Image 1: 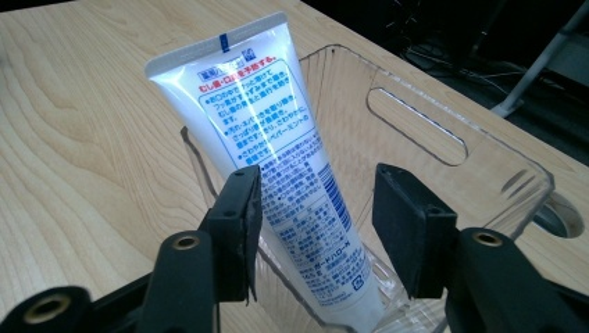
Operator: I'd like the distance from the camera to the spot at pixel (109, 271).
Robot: That's 182 mm.
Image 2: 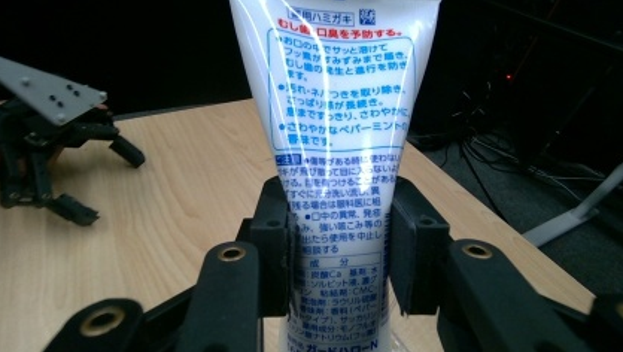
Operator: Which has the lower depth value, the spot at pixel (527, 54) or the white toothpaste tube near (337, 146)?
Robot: The white toothpaste tube near (337, 146), it seems.
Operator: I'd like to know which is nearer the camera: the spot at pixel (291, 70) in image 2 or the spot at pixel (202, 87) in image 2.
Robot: I'd say the spot at pixel (291, 70) in image 2.
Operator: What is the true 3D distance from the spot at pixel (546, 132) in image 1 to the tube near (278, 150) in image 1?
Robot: That's roughly 1655 mm.
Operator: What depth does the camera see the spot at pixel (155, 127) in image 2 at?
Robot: Depth: 459 mm.
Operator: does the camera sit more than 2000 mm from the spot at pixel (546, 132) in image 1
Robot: no
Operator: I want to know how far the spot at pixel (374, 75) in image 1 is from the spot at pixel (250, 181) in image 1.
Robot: My estimate is 90 mm.
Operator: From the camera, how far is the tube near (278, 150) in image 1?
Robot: Maybe 120 mm.
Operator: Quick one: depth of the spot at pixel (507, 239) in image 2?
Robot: The camera is 395 mm from the spot at pixel (507, 239) in image 2.
